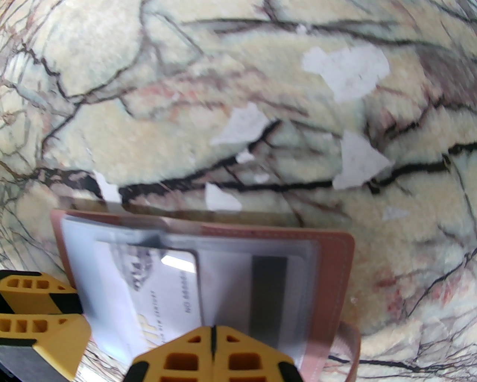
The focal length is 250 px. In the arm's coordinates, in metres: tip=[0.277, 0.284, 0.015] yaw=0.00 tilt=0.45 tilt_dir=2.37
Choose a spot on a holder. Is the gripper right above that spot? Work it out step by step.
Holder: pixel (332, 269)
Where the gripper would land: (226, 309)
Error right in the picture ≈ 0.040 m
Error up in the picture ≈ 0.022 m
Picture right, in the arm's axes = (cos(yaw), sin(yaw)) = (cos(0.00), sin(0.00)) = (1.000, 0.000)
Picture up, in the arm's axes = (-sin(yaw), cos(yaw)) = (0.000, 1.000)
Move = error right × picture right + error up × picture up = 0.040 × (1.000, 0.000) + 0.022 × (0.000, 1.000) = (0.040, 0.022) m
Goal = tip + move = (0.277, 0.284) + (0.040, 0.022) = (0.317, 0.306) m
Distance to move = √(0.040² + 0.022²) = 0.046 m
Lined up (within 0.02 m)? 0.046 ≥ 0.02, so no
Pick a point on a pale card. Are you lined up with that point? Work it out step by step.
Pale card: pixel (167, 295)
Where the gripper would land: (226, 309)
Error right in the picture ≈ -0.027 m
Error up in the picture ≈ 0.002 m
Picture right, in the arm's axes = (cos(yaw), sin(yaw)) = (cos(0.00), sin(0.00)) = (1.000, 0.000)
Picture up, in the arm's axes = (-sin(yaw), cos(yaw)) = (0.000, 1.000)
Move = error right × picture right + error up × picture up = -0.027 × (1.000, 0.000) + 0.002 × (0.000, 1.000) = (-0.027, 0.002) m
Goal = tip + move = (0.277, 0.284) + (-0.027, 0.002) = (0.250, 0.286) m
Distance to move = √((-0.027)² + 0.002²) = 0.027 m
Lined up (within 0.02 m)? 0.027 ≥ 0.02, so no
